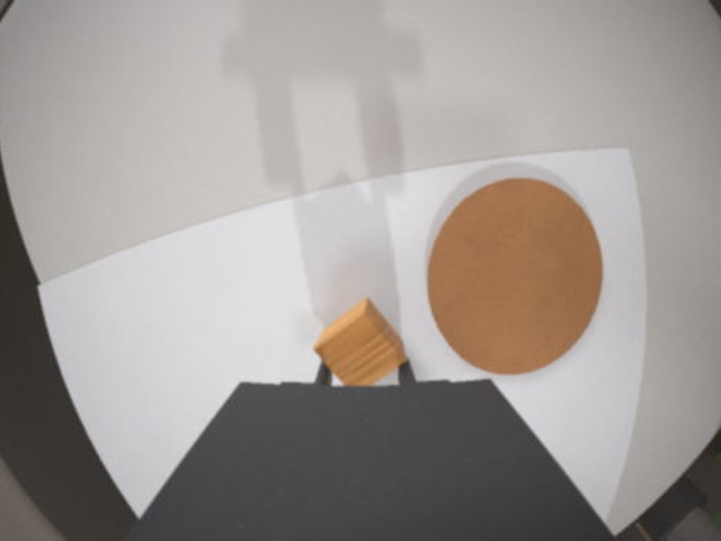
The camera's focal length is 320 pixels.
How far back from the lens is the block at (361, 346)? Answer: From the look of it, the block at (361, 346) is 12.7 cm from the camera.
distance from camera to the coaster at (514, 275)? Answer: In this image, the depth of the coaster at (514, 275) is roughly 14.4 cm.
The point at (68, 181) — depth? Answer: Measured from the camera, the point at (68, 181) is 15.8 cm away.
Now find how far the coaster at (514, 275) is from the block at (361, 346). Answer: From the block at (361, 346) to the coaster at (514, 275) it is 8.2 cm.
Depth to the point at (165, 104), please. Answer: The range from the camera to the point at (165, 104) is 14.8 cm.
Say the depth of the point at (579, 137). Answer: The range from the camera to the point at (579, 137) is 13.7 cm.
